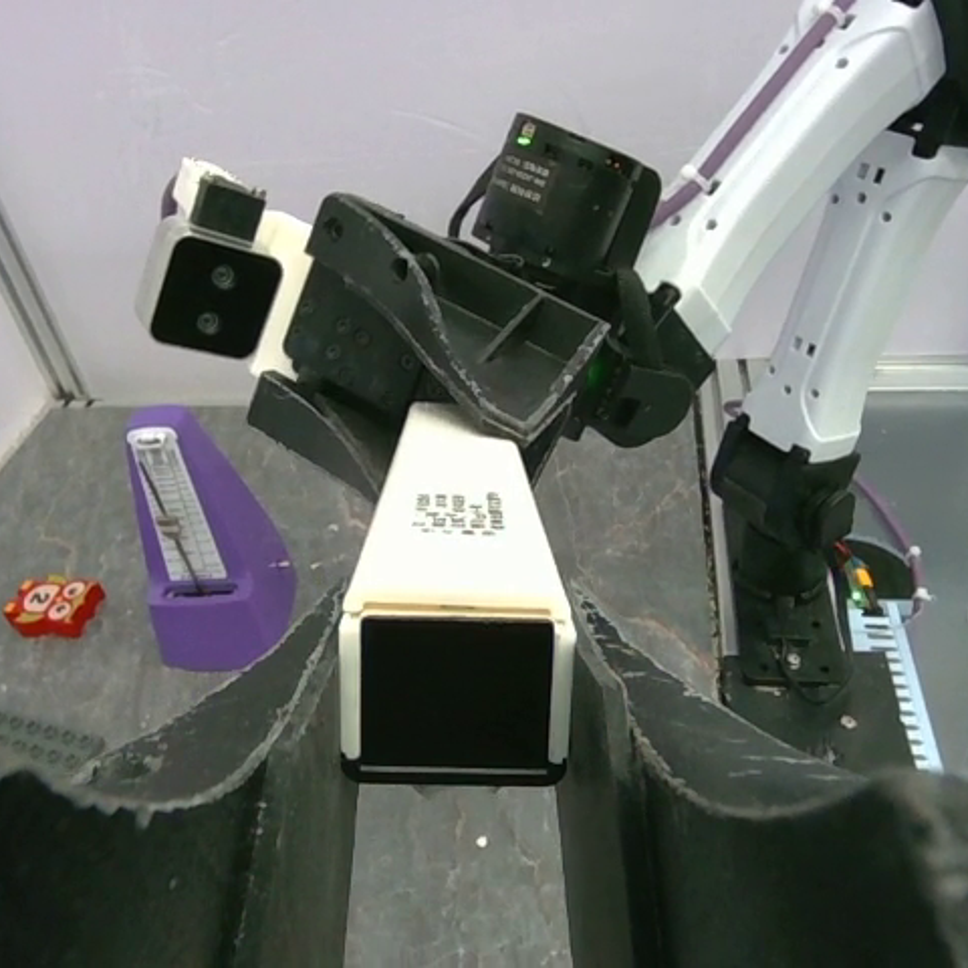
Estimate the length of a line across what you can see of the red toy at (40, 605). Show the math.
Real size ≈ 7.5 cm
Endpoints: (9, 604), (97, 608)
Apparent size = √((97 - 9)² + (608 - 604)²) = 88 px
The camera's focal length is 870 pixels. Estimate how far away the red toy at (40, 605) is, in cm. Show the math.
Distance from the camera = focal length · real size / apparent size = 870 · 7.5 / 88 = 74.1 cm
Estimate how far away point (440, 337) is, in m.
0.239
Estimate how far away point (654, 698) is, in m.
0.092
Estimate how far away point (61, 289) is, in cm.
96.1
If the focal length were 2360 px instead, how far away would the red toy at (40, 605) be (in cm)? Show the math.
Distance from the camera = focal length · real size / apparent size = 2360 · 7.5 / 88 = 201.1 cm
